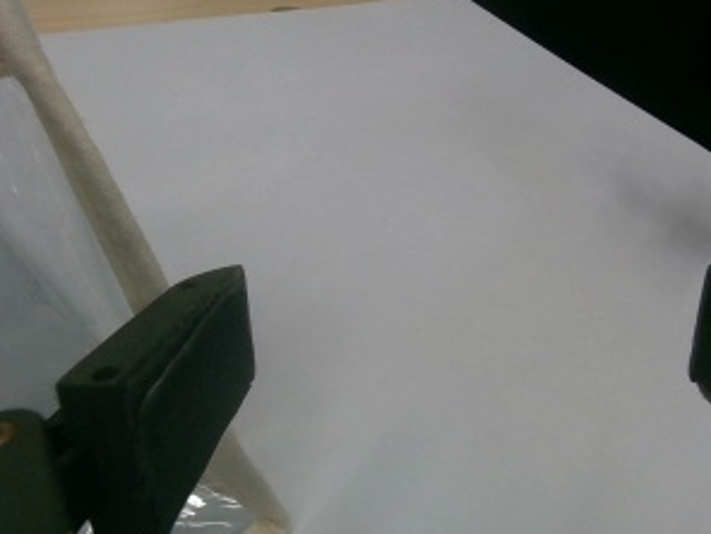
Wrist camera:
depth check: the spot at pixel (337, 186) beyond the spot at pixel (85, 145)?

Yes.

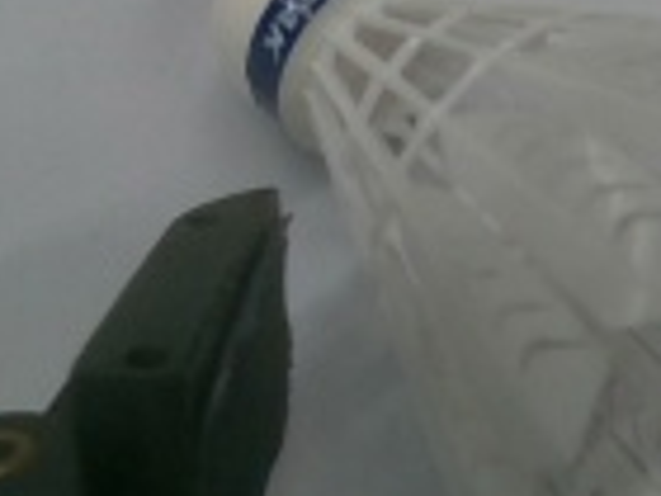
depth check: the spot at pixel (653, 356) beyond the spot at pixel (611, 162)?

Yes.

